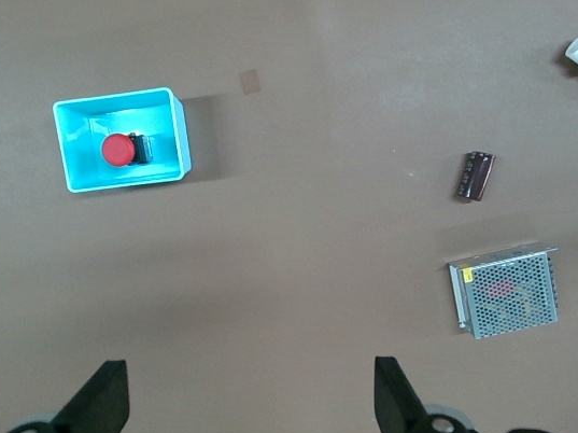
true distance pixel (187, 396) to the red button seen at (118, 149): 0.367 meters.
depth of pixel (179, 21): 0.531 meters.
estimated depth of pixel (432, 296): 0.583 meters.
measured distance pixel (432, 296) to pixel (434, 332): 0.052 meters.
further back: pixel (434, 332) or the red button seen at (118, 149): Pixel (434, 332).
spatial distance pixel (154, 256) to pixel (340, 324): 0.277 meters.
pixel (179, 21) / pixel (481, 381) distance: 0.647 meters.
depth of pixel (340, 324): 0.589 meters.
